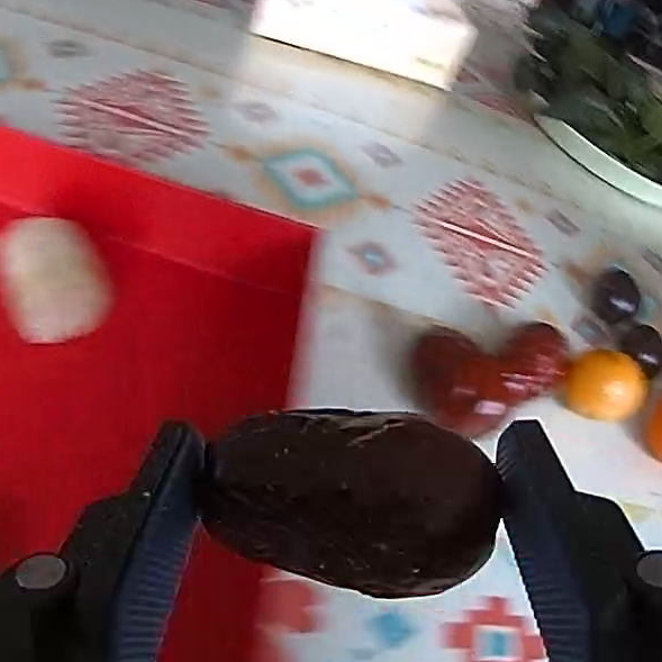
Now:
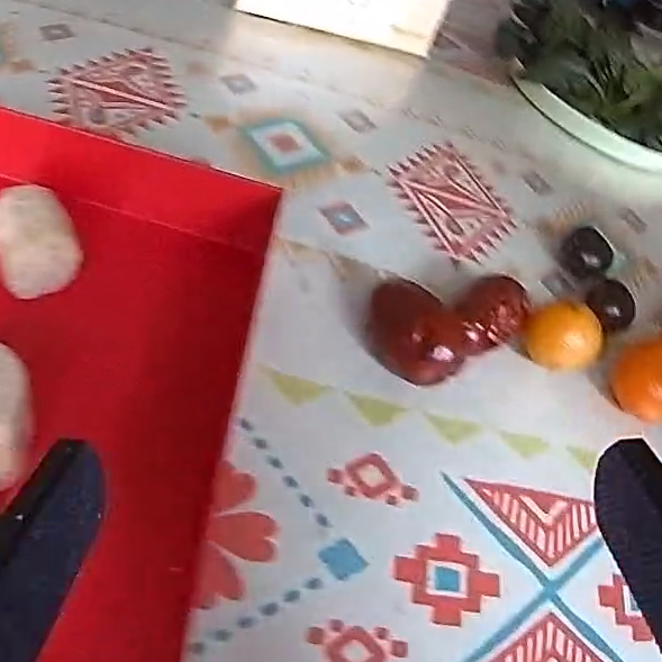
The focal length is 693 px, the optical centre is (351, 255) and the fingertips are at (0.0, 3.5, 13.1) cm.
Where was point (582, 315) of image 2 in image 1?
[621, 363]
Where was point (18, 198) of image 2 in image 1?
[34, 230]
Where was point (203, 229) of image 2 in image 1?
[233, 270]
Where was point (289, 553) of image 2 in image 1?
[334, 623]
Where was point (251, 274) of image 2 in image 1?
[287, 320]
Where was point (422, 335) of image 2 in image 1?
[465, 386]
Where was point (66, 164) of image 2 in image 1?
[84, 194]
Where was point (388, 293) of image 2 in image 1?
[428, 341]
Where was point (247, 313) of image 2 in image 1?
[286, 362]
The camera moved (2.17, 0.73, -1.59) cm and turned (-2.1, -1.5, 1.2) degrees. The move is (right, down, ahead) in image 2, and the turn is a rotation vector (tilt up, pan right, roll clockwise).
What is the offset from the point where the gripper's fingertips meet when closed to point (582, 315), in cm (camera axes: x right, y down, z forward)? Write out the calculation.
In image 1: (621, 363)
Lens distortion: too large to triangulate
Estimated depth ~ 27.4 cm
Right of the camera ~ 9.5 cm
Down from the camera ~ 2.5 cm
From the fingertips = (right, down, depth) - fingertips = (9.5, 2.5, 27.4) - (0.0, 3.5, 13.1) = (9.5, -1.0, 14.3) cm
Is that point where the fingertips would close? no
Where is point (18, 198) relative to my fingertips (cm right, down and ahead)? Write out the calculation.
In image 1: (34, 230)
Lens distortion: too large to triangulate
Estimated depth ~ 22.3 cm
Right of the camera ~ -11.7 cm
Down from the camera ~ -2.0 cm
From the fingertips = (right, down, depth) - fingertips = (-11.7, -2.0, 22.3) - (0.0, 3.5, 13.1) = (-11.7, -5.5, 9.2) cm
Is that point where the fingertips would close? no
